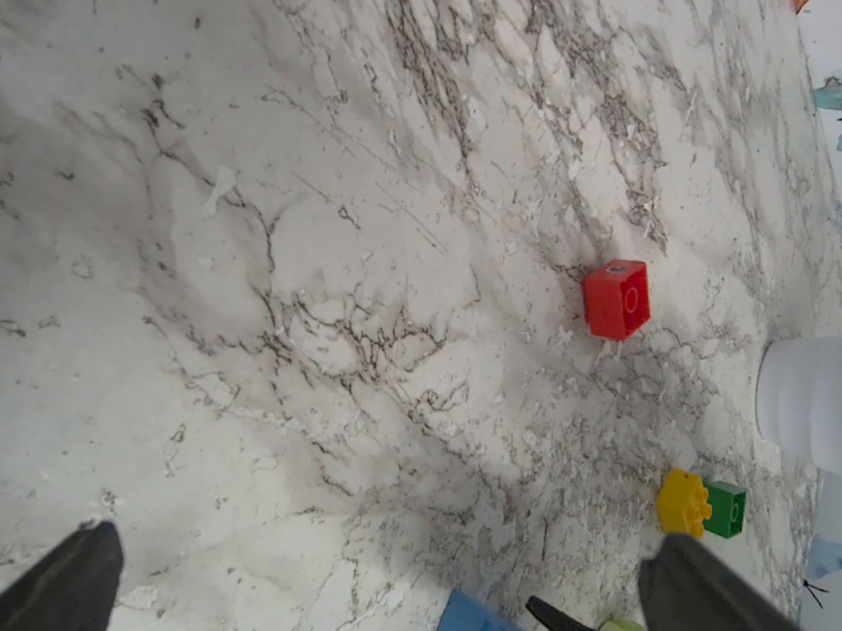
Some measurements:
<question>What's the horizontal offset of the small green brick at x=723, y=507 from the tool tip in this view? Round it.</question>
<answer>10 in right</answer>
<question>Is the small green brick at x=723, y=507 beyond where the jaws end up after a 20 in advance along their pointing direction?</question>
<answer>no</answer>
